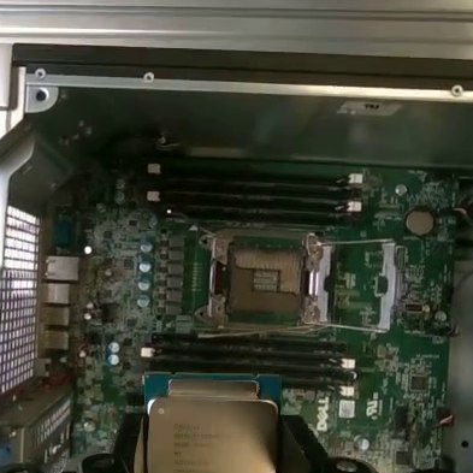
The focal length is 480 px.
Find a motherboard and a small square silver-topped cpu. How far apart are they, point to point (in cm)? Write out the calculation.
Motherboard: pixel (306, 273), depth ≈ 36.2 cm
Small square silver-topped cpu: pixel (212, 448), depth ≈ 13.6 cm
Offset in the image plane ≈ 10.9 cm
Depth offset = 36.2 - 13.6 = 22.6 cm
Distance = √(offset in the image plane² + depth offset²) = √(10.9² + 22.6²) = 25.1 cm
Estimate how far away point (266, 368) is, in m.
0.36
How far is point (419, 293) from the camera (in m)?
0.36
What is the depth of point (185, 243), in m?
0.37
